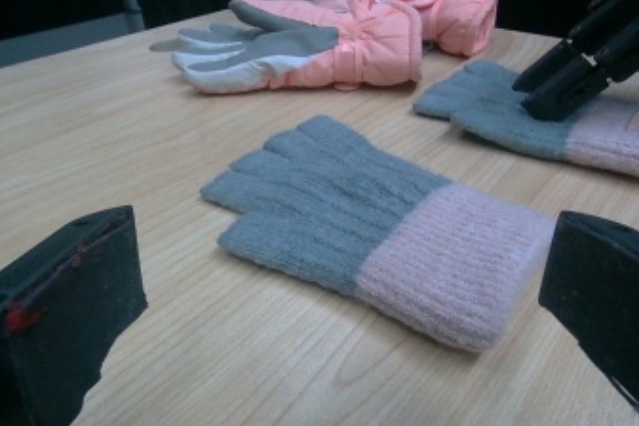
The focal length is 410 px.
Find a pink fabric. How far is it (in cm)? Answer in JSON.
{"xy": [449, 271], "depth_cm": 15.0}
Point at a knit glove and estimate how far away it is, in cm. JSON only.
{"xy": [362, 223], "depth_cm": 18.2}
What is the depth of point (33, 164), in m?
0.260
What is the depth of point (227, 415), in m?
0.130
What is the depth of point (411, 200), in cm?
18.9
